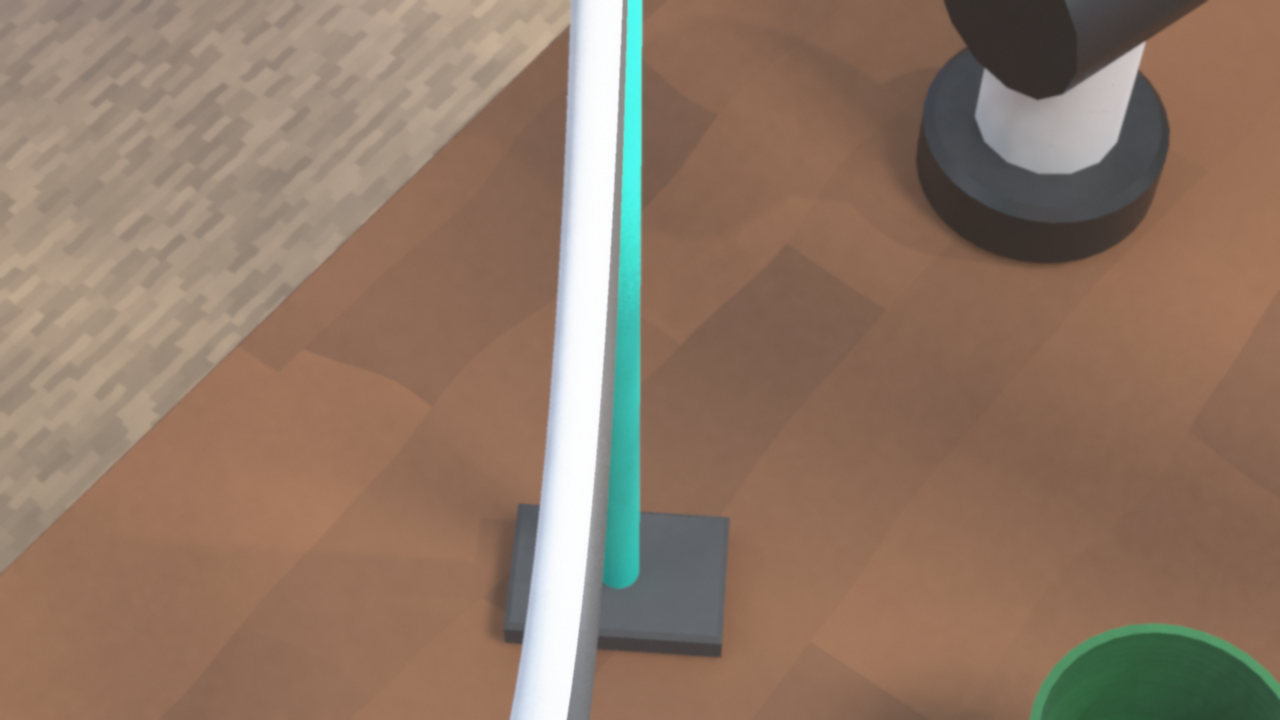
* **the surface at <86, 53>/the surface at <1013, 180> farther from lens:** The surface at <86, 53>
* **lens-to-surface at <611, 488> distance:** 74 cm
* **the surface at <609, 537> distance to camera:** 77 cm
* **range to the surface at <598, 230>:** 51 cm
